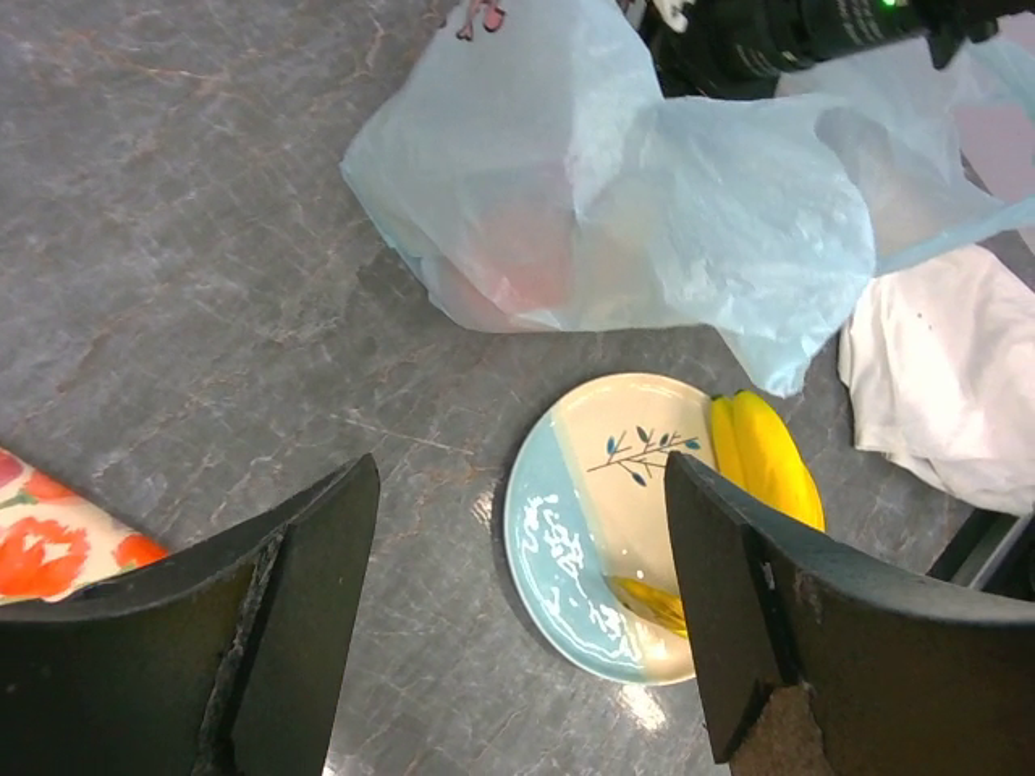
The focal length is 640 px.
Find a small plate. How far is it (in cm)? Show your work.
Pixel: (584, 508)
Edges: (591, 671), (619, 375)
Apparent size = √((619 - 591)² + (671 - 375)²) = 297 px
Physical size ≈ 19.6 cm
Distance from the camera = focal length · physical size / apparent size = 640 · 19.6 / 297 = 42.2 cm
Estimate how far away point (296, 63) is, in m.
0.431
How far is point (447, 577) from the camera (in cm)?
39.3
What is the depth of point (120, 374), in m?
0.357
